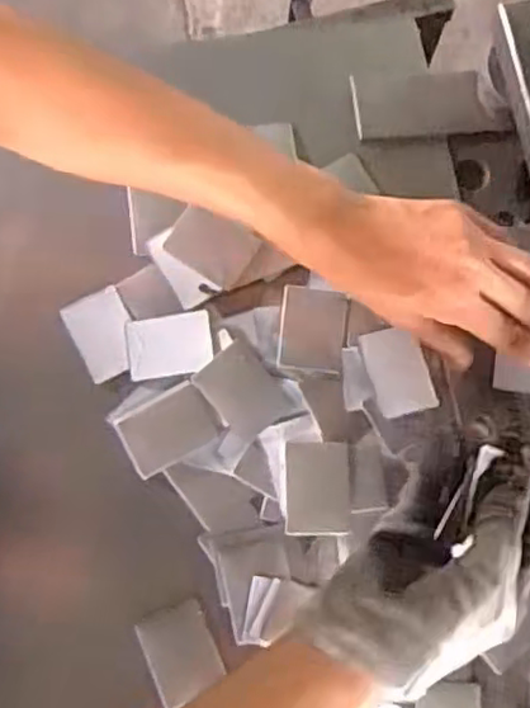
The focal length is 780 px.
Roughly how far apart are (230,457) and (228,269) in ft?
0.351

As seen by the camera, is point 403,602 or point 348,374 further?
point 348,374

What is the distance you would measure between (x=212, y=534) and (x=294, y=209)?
17.8 centimetres

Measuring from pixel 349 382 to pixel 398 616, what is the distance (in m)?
0.143

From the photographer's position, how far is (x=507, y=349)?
1.312 ft

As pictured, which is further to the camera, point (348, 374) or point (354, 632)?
point (348, 374)

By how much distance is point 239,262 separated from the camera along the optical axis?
44.8 centimetres

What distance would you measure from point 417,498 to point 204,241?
18.7cm

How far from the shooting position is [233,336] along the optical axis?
434mm

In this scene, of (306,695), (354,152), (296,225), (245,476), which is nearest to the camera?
(306,695)

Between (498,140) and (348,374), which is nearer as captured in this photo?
(348,374)

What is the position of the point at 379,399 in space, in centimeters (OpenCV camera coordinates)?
(6.4, 2.5, 43.3)

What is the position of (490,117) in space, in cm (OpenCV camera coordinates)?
(13.8, -14.5, 48.0)

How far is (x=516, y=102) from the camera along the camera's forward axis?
0.445 meters

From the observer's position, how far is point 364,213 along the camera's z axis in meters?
0.397

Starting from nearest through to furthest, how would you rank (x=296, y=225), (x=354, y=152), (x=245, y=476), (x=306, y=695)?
(x=306, y=695), (x=296, y=225), (x=245, y=476), (x=354, y=152)

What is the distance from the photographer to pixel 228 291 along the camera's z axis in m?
0.444

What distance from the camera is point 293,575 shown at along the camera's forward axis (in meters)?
0.417

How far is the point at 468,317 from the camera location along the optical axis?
381 mm

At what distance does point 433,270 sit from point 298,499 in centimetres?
14.0

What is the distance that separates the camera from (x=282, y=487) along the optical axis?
41.9cm

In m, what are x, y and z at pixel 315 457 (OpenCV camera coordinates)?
(0.027, 0.056, 0.425)

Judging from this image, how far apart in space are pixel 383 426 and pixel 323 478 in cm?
4.4
